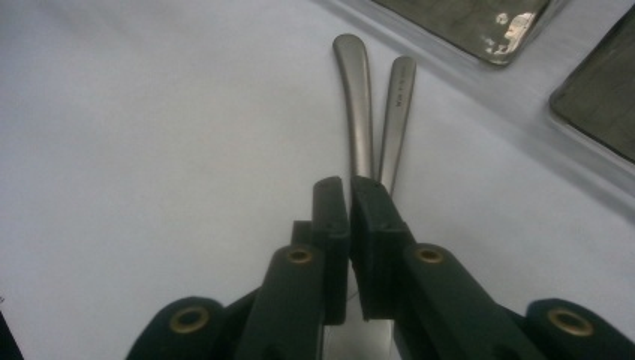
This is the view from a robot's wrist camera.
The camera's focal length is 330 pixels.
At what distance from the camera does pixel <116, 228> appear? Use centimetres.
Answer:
15.6 cm
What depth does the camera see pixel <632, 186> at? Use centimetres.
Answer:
14.6 cm
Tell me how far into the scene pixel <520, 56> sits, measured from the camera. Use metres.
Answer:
0.182 m
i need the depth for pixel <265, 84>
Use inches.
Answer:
7.3 in
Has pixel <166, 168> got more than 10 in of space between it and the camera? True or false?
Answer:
false
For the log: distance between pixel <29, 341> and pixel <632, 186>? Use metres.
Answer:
0.273 m
